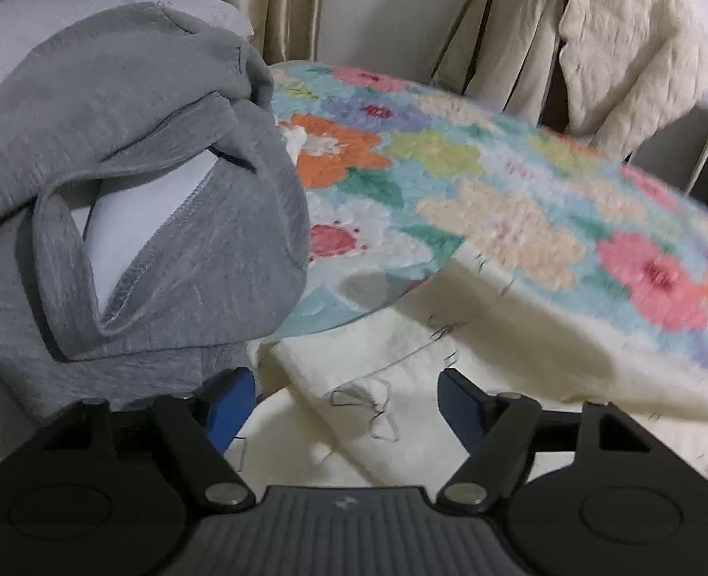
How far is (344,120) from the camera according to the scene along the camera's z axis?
46.5 cm

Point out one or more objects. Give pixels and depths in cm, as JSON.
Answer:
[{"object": "floral quilt", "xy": [476, 184], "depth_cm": 39.8}]

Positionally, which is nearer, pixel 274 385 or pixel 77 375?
pixel 77 375

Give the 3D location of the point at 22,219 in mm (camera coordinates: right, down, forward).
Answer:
(-90, -19, 83)

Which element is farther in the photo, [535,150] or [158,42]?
[535,150]

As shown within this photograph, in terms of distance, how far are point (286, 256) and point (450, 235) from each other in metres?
0.16

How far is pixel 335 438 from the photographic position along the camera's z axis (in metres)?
0.17

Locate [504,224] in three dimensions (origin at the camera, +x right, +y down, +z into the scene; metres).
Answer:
(0.135, -0.057, 0.348)

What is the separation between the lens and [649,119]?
707 mm

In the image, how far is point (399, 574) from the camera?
4.5 cm

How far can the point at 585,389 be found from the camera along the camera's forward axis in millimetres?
185

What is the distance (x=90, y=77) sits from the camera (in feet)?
0.39

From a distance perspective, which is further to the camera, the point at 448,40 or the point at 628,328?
the point at 448,40

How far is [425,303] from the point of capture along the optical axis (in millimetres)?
229

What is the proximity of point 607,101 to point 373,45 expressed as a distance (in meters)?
0.76

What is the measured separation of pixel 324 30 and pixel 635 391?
1362 mm

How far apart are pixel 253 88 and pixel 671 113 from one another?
97.0 cm

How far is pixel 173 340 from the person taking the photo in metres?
0.12
